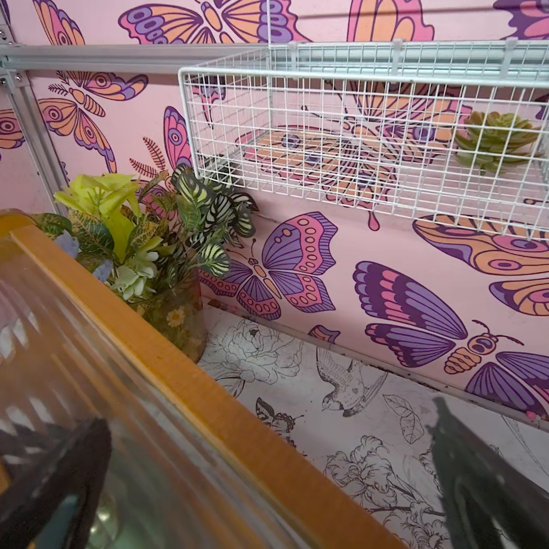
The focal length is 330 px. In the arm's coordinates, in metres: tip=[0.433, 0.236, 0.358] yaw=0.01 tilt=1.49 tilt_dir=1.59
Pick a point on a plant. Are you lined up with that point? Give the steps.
Plant: at (141, 245)
Spot straight below the gripper: (276, 529)
Offset right in the picture ≈ -0.171 m
Offset up in the picture ≈ 0.308 m
Picture right, in the arm's axes = (cos(yaw), sin(yaw)) = (cos(0.01), sin(0.01)) = (1.000, 0.010)
Picture up, in the arm's axes = (-sin(yaw), cos(yaw)) = (-0.010, 1.000)
Move = offset right · picture right + offset up · picture up = -0.171 · (1.000, 0.010) + 0.308 · (-0.010, 1.000) = (-0.174, 0.306) m
Goal = tip + move = (0.433, 0.236) + (-0.174, 0.306) = (0.259, 0.542) m
Length of the move = √((-0.174)² + 0.306²) = 0.352 m
Lined up (within 0.02 m)? 0.352 ≥ 0.02, so no
